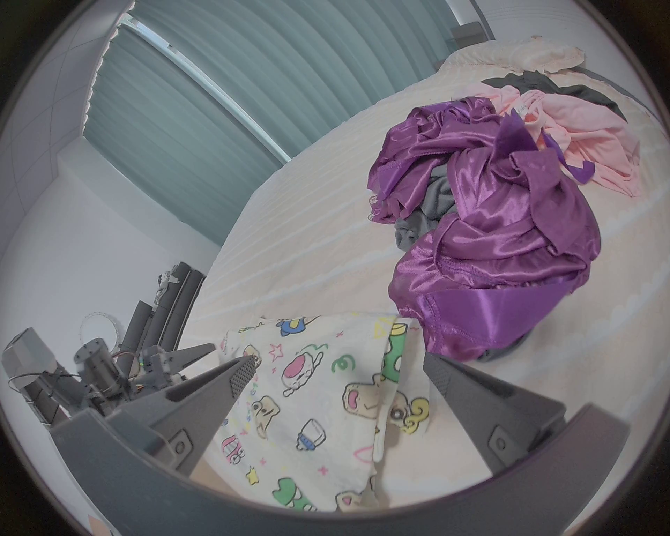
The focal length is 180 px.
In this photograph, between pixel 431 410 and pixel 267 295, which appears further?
pixel 267 295

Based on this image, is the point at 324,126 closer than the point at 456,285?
No

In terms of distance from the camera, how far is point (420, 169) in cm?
14.5

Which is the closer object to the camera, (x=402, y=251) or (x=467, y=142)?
(x=467, y=142)

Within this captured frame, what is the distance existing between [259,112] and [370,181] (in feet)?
4.85

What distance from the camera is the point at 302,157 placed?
915 millimetres

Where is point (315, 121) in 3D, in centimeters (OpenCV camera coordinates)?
(-15.3, -115.4, 116.5)

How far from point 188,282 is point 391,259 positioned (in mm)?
2385

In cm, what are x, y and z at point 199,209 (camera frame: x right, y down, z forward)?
(-163.6, -71.8, 181.0)

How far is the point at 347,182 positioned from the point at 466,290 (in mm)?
361

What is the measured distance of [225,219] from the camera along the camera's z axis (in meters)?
2.00

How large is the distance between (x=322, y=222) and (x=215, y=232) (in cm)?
240.5

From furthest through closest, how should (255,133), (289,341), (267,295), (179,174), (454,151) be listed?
1. (179,174)
2. (255,133)
3. (267,295)
4. (289,341)
5. (454,151)

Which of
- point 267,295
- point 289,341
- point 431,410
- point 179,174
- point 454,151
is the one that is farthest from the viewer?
point 179,174

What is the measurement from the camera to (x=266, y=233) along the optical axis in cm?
53.4

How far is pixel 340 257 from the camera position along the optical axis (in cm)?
26.7

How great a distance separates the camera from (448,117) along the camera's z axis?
168mm

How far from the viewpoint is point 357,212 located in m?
0.30

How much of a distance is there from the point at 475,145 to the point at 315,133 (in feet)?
5.01

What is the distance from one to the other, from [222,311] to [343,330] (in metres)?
0.43

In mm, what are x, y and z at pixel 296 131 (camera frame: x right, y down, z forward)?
(-308, -1112, 1227)

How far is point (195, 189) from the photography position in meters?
1.60

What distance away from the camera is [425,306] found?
133mm
